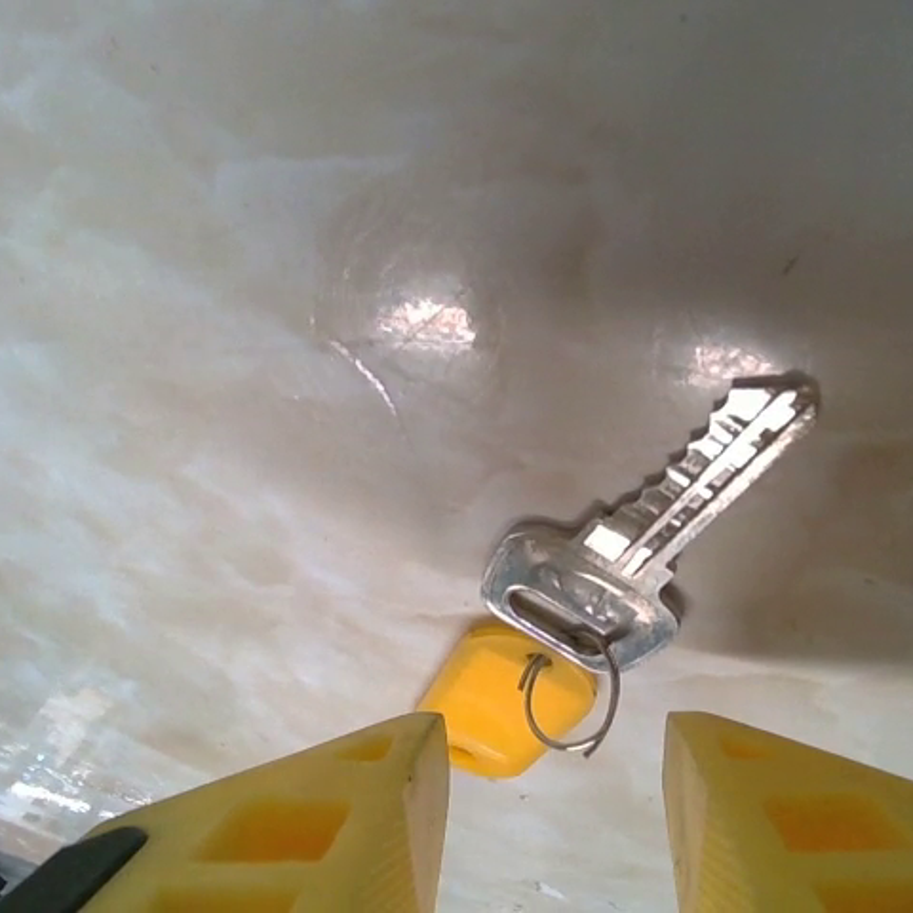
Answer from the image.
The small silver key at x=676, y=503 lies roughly 3.5 centimetres from the fingertips.
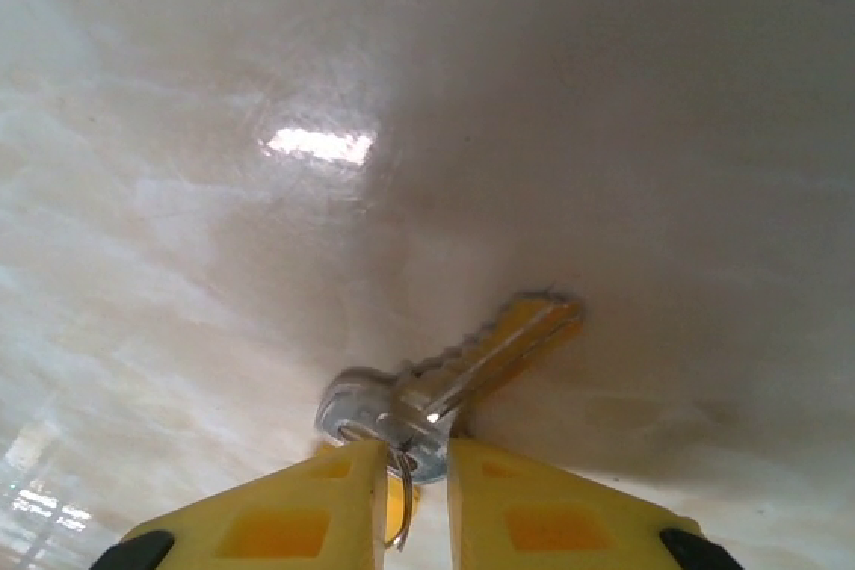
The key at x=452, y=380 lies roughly 2.0 centimetres from the fingertips.
